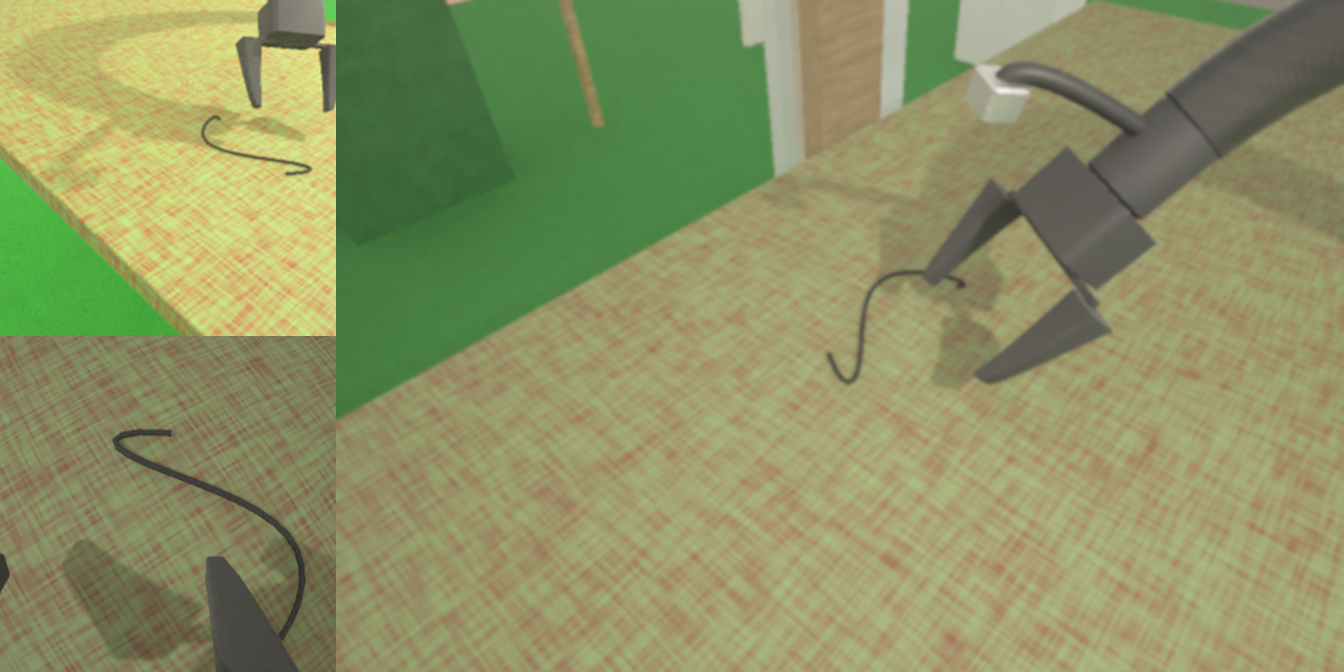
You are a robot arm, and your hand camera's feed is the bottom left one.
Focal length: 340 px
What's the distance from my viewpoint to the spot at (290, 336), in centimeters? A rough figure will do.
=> I'd estimate 27 centimeters.
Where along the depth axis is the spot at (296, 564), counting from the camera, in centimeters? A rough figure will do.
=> Looks like 22 centimeters.
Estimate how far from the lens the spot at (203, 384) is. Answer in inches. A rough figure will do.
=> Close to 10 inches.
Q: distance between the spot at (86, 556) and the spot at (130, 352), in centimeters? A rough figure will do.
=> Roughly 16 centimeters.
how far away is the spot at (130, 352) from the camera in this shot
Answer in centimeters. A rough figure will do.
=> It's about 25 centimeters away.
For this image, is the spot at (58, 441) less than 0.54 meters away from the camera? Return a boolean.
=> true
